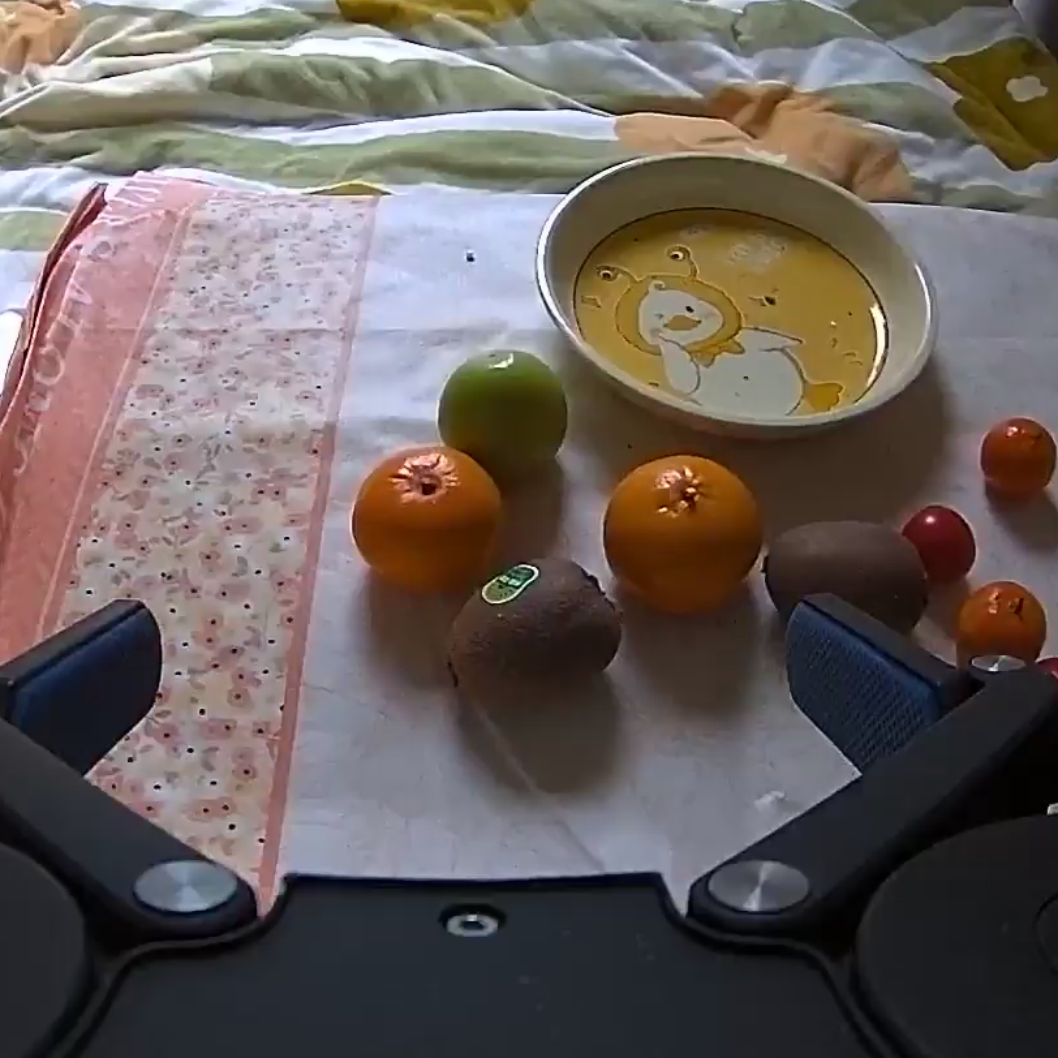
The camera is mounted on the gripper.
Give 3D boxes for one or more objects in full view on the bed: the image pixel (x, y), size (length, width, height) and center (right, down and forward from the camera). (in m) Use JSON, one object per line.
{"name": "brown kiwi", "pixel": [546, 620], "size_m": [0.058, 0.041, 0.039], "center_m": [0.000, 0.040, 0.351]}
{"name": "orange fruit", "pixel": [682, 532], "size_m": [0.054, 0.051, 0.046], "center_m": [0.057, 0.007, 0.370]}
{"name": "orange fruit", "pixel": [425, 519], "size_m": [0.052, 0.050, 0.042], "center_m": [-0.038, 0.001, 0.374]}
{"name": "cherry tomato", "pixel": [945, 543], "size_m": [0.028, 0.023, 0.023], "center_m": [0.169, 0.014, 0.382]}
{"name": "cherry tomato", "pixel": [1018, 455], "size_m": [0.032, 0.029, 0.029], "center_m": [0.221, -0.023, 0.403]}

